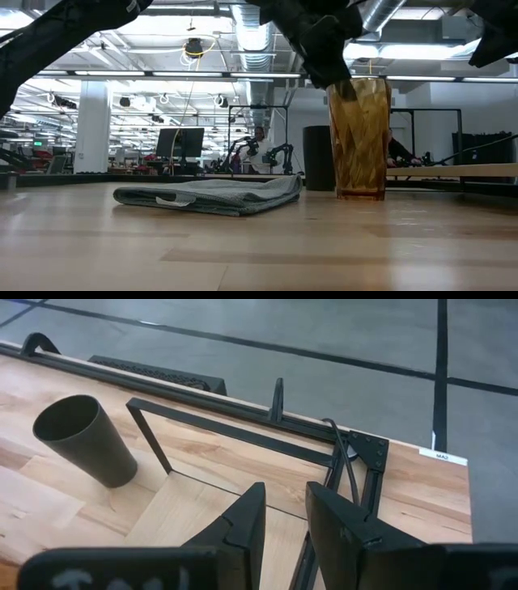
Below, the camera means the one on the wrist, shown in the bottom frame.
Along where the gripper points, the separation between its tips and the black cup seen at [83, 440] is 0.192 meters.
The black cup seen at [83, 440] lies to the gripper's left.
